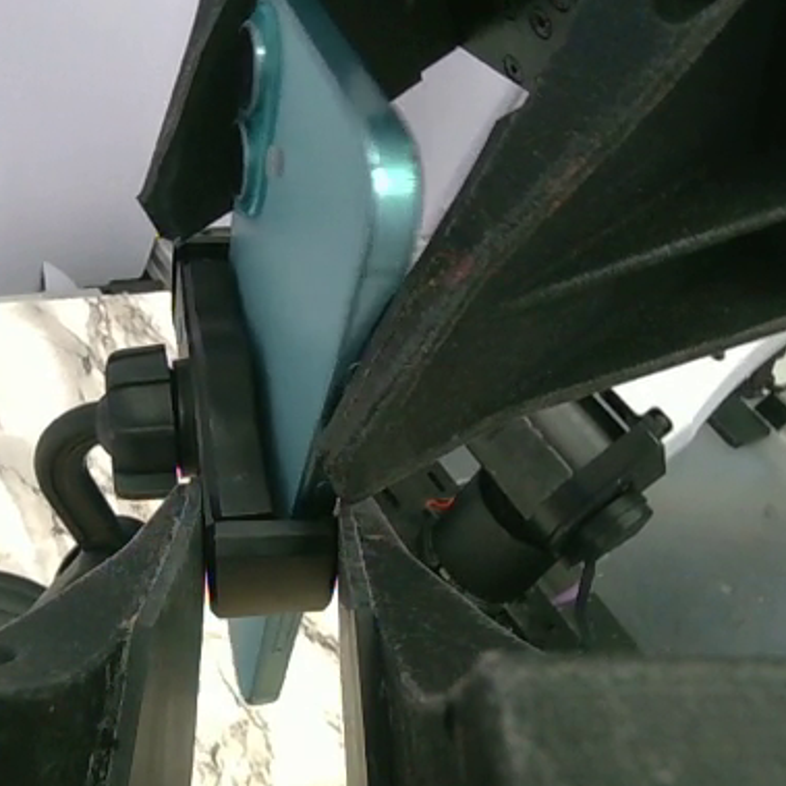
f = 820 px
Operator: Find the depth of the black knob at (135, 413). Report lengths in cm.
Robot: 15 centimeters
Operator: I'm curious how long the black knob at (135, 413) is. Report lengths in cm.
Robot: 3 centimeters
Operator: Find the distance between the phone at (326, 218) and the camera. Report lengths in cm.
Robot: 12 centimeters
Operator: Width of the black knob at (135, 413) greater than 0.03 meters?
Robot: no
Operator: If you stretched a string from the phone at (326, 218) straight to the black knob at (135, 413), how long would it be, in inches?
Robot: 2 inches
